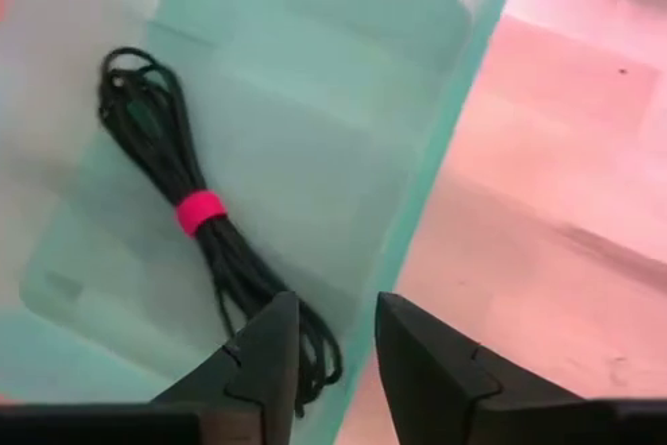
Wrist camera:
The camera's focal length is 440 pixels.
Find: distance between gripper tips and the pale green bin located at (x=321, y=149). Around 12.6 cm.
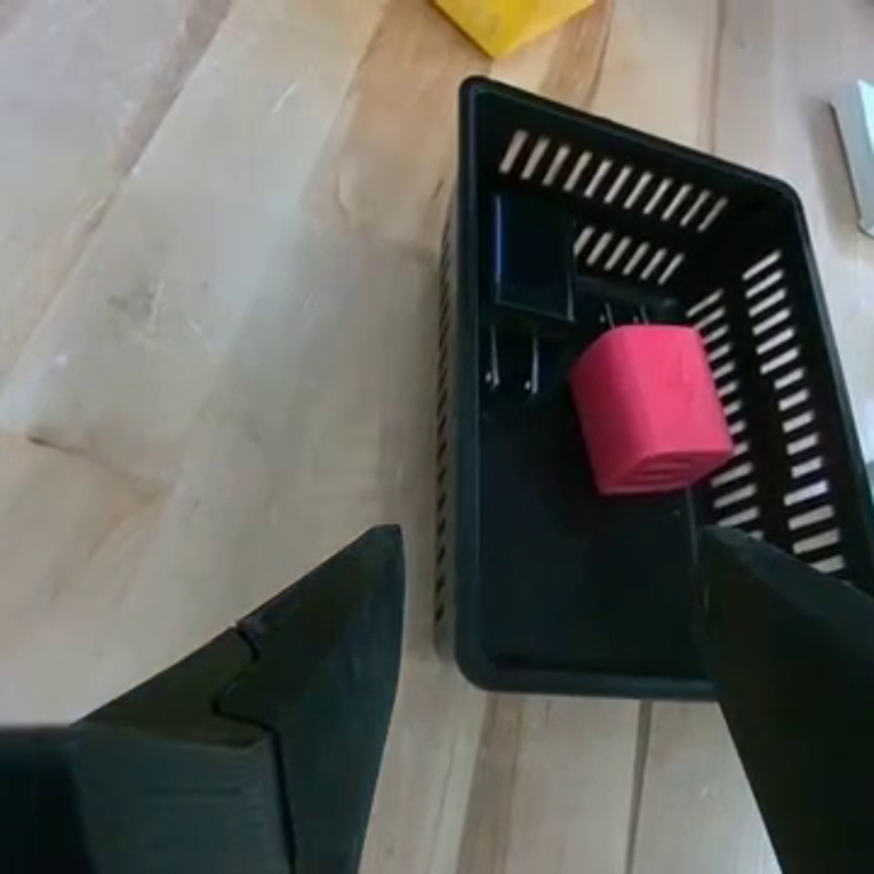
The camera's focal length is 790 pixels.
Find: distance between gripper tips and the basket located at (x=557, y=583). Around 10.6 cm.
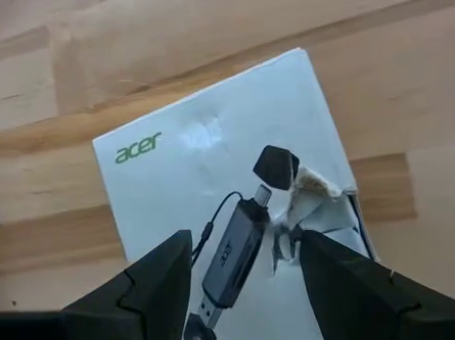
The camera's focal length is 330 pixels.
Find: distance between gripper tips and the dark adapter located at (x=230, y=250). Around 1.9 cm.
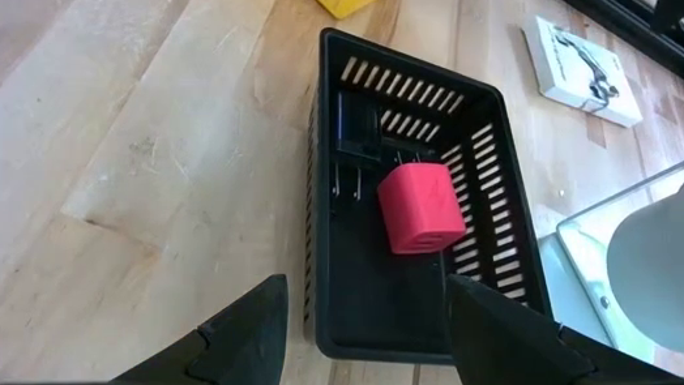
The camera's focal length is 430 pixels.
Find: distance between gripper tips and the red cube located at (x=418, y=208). Around 11.0 cm.
